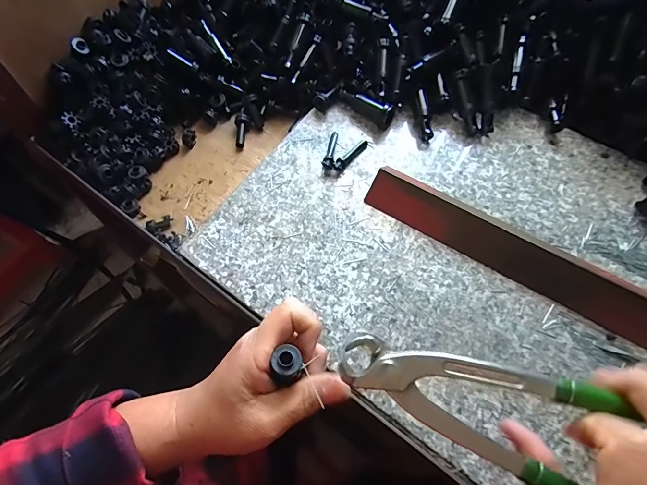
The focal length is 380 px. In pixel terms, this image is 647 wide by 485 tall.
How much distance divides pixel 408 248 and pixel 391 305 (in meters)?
0.058

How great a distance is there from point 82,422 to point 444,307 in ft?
0.962

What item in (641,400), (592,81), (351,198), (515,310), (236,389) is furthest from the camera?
(592,81)

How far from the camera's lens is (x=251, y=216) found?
0.368 metres

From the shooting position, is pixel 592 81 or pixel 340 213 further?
pixel 592 81

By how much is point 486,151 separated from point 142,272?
42.57 inches

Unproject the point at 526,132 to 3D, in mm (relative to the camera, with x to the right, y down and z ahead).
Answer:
(214, -118, 429)

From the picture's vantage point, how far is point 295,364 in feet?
0.748

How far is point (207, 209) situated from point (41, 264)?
1032 millimetres

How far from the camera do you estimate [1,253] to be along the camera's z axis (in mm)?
1043

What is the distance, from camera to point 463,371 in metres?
0.197

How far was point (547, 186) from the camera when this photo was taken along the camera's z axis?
1.307ft

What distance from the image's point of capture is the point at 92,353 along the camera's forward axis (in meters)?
1.073

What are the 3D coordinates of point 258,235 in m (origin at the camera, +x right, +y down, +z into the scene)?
(-0.064, -0.007, 0.359)

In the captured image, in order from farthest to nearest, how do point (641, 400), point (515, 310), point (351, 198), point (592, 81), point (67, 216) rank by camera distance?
1. point (67, 216)
2. point (592, 81)
3. point (351, 198)
4. point (515, 310)
5. point (641, 400)

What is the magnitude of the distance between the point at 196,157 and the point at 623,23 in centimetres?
45.0

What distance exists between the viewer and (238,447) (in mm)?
232

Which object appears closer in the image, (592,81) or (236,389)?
(236,389)

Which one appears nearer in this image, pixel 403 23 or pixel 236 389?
pixel 236 389

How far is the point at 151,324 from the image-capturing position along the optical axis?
110.3cm

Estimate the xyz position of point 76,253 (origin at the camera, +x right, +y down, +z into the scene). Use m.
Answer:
(-0.838, 0.038, 1.200)

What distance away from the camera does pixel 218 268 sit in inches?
13.45

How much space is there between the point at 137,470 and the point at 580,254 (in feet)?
1.313
